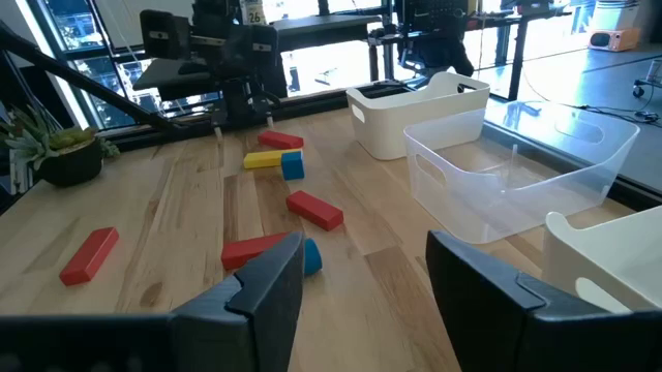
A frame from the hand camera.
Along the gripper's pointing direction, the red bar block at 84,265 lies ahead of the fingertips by 19 centimeters.
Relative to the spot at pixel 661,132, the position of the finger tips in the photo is lower.
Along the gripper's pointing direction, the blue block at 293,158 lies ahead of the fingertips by 36 centimeters.
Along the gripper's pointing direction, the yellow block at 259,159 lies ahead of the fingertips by 40 centimeters.
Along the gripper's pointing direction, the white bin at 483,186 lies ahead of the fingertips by 17 centimeters.
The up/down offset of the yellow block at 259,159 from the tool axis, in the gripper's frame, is 9 centimeters down.
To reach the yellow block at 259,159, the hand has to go left.
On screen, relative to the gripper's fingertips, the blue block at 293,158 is higher.
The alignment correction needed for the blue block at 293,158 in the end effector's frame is 7 centimeters left and 7 centimeters down.
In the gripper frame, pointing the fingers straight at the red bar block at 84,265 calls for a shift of 27 centimeters left and 14 centimeters down.
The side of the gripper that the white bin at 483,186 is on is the right.
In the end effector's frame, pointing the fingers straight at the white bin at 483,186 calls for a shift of 11 centimeters right and 4 centimeters down.
